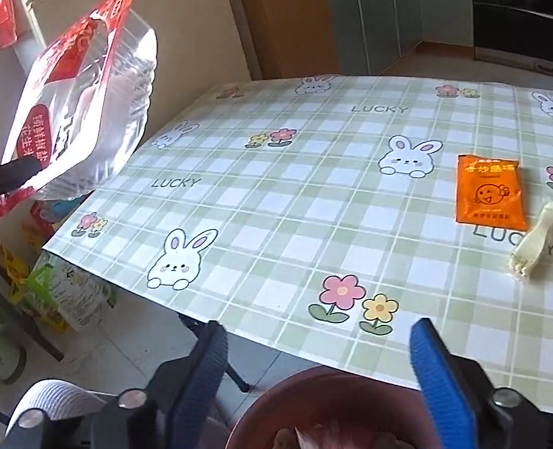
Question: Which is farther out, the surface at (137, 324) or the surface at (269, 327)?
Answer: The surface at (137, 324) lies farther out.

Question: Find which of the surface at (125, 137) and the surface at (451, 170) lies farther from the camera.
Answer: I think the surface at (451, 170).

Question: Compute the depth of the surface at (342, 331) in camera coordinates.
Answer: Its depth is about 299 millimetres.

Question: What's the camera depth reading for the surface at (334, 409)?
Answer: It's roughly 429 millimetres from the lens.

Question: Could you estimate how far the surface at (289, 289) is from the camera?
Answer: Depth: 348 millimetres.

